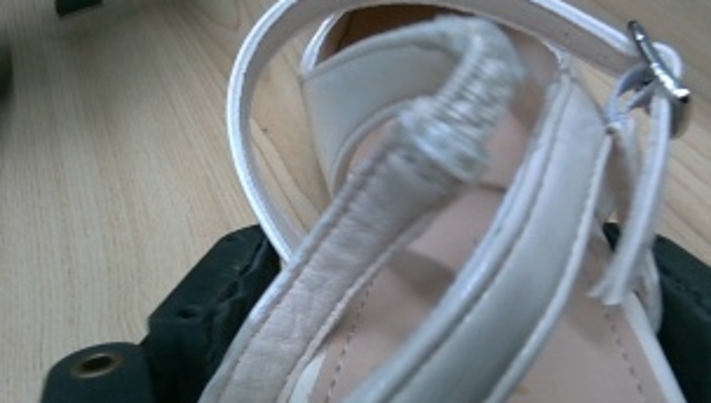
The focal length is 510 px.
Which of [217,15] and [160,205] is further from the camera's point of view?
[217,15]

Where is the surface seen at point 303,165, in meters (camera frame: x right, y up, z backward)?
(-0.016, 0.011, -0.165)

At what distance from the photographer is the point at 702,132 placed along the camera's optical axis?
5.92 inches

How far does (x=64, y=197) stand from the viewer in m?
0.173

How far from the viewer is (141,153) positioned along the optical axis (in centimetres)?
18.1

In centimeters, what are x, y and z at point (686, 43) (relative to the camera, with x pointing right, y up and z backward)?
(11.9, 5.7, -17.6)

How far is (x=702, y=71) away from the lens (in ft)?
0.546

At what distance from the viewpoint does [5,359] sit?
139mm

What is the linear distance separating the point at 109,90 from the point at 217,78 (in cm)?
4.3

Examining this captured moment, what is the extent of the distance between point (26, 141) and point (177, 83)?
0.185ft

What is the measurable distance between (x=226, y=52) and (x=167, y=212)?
79 millimetres

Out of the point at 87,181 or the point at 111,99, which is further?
the point at 111,99

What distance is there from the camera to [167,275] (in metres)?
0.149

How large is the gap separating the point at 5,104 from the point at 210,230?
0.116 meters

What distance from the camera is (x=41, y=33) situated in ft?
0.782

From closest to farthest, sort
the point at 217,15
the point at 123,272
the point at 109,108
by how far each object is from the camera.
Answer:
the point at 123,272 → the point at 109,108 → the point at 217,15

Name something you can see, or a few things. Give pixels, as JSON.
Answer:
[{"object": "sandal", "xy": [463, 235]}]

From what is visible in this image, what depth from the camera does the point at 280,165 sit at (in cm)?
16.7
